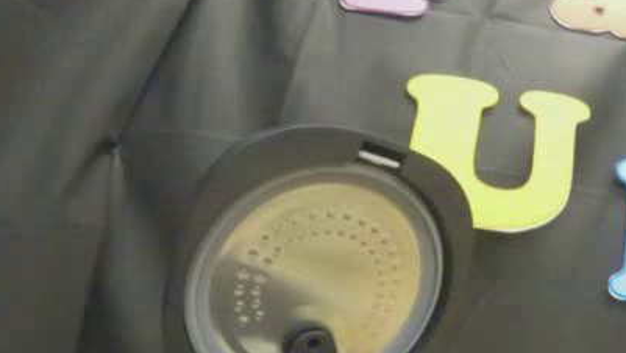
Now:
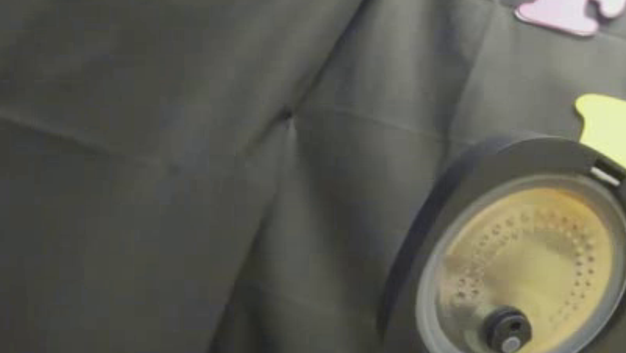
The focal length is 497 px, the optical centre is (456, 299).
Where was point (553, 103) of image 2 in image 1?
[382, 90]
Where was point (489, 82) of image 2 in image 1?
[313, 77]
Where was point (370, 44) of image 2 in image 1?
[191, 58]
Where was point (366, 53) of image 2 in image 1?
[187, 68]
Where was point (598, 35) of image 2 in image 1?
[429, 13]
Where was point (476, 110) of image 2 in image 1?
[301, 108]
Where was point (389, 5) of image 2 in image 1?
[210, 14]
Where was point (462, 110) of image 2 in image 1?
[287, 111]
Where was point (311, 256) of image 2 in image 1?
[152, 287]
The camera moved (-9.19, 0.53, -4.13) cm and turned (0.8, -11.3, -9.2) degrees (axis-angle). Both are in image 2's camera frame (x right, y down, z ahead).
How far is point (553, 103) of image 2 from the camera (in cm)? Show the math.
Same point in image 1: (382, 90)
Lens distortion: too large to triangulate
Estimated depth ≈ 91.5 cm
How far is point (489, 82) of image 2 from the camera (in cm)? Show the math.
Same point in image 1: (313, 77)
Lens distortion: too large to triangulate
Estimated depth ≈ 91.5 cm
